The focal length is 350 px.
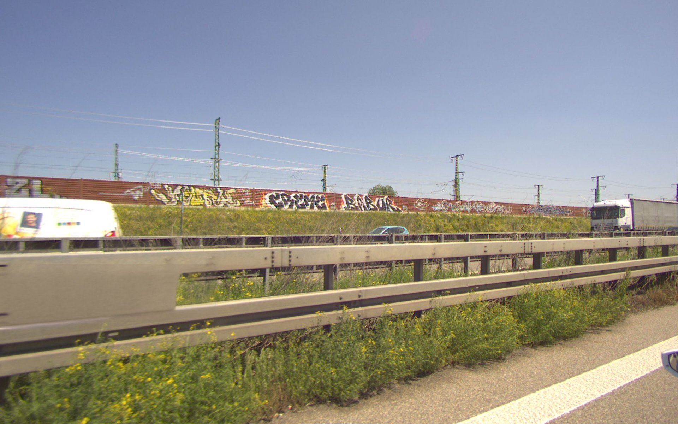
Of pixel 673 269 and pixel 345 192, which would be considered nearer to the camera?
pixel 673 269

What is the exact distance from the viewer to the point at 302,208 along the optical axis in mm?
38862

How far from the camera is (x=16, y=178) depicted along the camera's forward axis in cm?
2793

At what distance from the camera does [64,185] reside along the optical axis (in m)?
29.5

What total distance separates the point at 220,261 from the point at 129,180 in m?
34.3

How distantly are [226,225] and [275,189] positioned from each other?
31.8 metres

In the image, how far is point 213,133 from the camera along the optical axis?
146 feet

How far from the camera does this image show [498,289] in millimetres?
4699

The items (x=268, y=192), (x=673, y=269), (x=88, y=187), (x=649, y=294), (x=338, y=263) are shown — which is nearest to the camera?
(x=338, y=263)

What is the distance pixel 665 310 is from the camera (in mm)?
5623

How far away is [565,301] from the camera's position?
4.40 m

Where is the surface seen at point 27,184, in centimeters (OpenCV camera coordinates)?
(-2547, -232, 2822)

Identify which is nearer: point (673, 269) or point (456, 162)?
point (673, 269)

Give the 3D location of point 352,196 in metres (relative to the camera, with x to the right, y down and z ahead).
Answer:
(1.34, -2.21, 43.98)

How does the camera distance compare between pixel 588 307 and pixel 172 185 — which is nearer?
pixel 588 307

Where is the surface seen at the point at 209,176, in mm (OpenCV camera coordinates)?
(-16833, -4710, 44393)

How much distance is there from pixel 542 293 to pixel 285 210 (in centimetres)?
3394

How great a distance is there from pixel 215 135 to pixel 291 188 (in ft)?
43.6

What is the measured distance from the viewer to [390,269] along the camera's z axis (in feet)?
20.4

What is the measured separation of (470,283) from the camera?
15.0ft

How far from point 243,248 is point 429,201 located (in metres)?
49.6

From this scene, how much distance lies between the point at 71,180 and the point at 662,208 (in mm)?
57946

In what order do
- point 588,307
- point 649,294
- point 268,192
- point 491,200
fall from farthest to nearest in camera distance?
point 491,200
point 268,192
point 649,294
point 588,307
